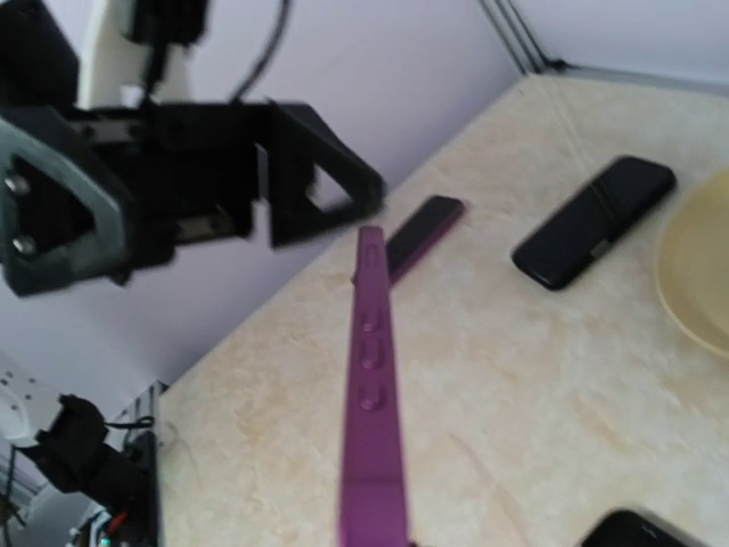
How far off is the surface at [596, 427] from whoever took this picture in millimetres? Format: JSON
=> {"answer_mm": 352}
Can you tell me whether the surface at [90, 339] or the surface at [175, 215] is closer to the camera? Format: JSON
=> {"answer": "surface at [175, 215]"}
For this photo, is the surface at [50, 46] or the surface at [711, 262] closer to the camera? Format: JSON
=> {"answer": "surface at [50, 46]"}
